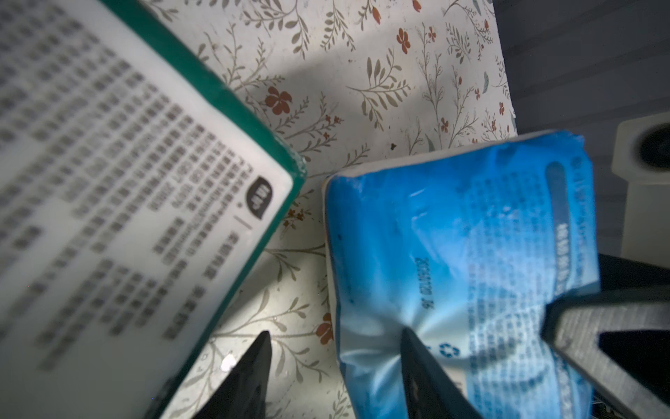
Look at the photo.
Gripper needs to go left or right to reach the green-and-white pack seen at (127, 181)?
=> Left
